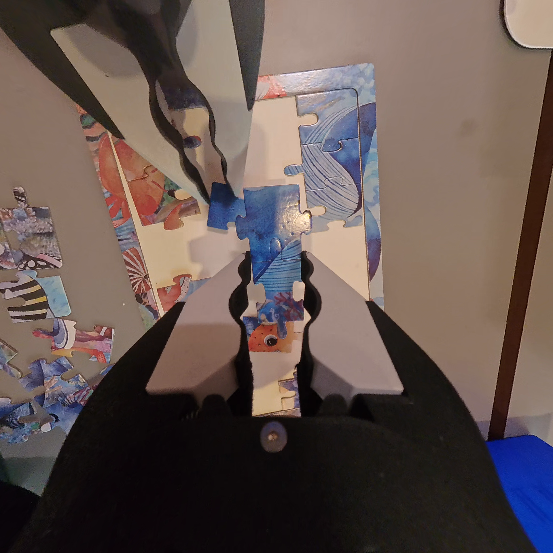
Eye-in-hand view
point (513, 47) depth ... 18 centimeters
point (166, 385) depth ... 6 centimeters
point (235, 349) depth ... 7 centimeters
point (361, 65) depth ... 17 centimeters
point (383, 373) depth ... 7 centimeters
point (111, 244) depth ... 19 centimeters
